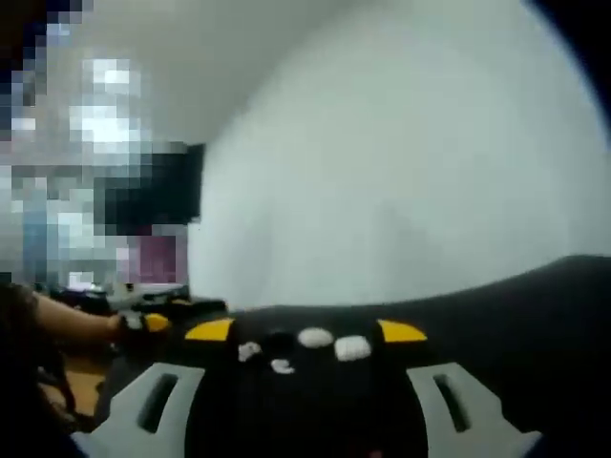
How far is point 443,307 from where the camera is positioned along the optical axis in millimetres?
333

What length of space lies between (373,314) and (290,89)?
1.171 m

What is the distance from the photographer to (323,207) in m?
0.776

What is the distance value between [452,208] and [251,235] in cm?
97.8

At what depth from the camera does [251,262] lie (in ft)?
3.631

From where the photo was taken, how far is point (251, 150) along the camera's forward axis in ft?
3.909

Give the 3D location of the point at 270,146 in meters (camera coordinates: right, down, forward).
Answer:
(-0.195, -0.461, 1.047)

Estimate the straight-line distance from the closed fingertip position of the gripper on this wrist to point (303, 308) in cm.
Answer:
66.8

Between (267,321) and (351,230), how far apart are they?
405 mm

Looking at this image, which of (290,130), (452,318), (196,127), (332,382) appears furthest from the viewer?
(196,127)

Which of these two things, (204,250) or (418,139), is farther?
(204,250)

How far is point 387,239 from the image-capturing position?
0.593m

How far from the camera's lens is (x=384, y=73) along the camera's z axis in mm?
577

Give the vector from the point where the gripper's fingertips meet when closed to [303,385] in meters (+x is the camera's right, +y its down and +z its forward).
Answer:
(-0.014, 0.108, 0.039)

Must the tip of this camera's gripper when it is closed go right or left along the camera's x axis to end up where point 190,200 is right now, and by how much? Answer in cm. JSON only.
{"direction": "left", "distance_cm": 47.5}

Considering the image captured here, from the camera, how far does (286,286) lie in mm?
902

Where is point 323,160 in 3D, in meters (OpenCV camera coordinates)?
(0.070, -0.278, 0.785)

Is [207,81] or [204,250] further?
[204,250]

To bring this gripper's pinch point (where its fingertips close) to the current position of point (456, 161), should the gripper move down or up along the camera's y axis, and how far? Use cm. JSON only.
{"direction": "up", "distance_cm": 24.8}

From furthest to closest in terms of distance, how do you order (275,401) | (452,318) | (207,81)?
(207,81) → (452,318) → (275,401)

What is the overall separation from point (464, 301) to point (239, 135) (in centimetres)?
157.7

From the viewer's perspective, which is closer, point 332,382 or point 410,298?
point 332,382

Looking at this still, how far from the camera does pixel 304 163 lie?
0.862m

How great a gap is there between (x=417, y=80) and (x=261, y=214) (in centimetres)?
96.3

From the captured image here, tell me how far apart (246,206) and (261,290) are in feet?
1.627

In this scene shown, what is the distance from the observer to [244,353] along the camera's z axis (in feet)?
0.829

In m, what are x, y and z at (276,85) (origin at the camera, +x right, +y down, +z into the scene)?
(-0.191, -0.939, 1.066)
